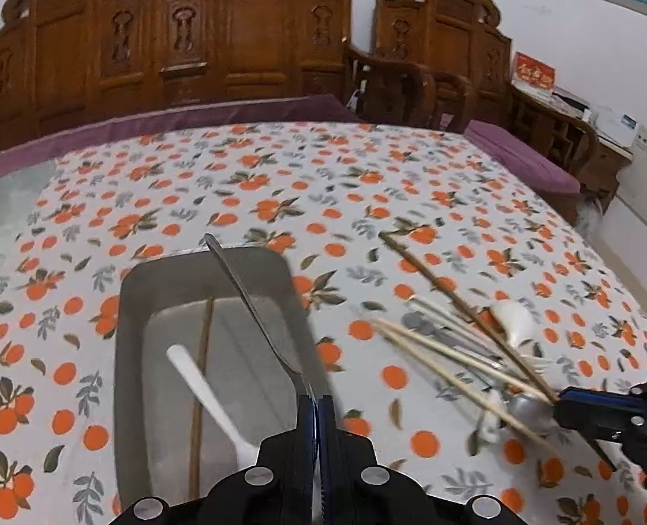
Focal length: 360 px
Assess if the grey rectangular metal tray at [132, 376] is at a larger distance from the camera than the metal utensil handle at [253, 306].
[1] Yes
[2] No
[2]
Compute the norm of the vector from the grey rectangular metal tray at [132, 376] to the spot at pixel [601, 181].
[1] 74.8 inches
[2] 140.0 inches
[1]
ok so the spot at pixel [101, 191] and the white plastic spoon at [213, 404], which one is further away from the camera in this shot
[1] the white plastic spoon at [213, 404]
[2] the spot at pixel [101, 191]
[2]
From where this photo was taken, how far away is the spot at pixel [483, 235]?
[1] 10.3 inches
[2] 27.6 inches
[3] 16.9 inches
[3]
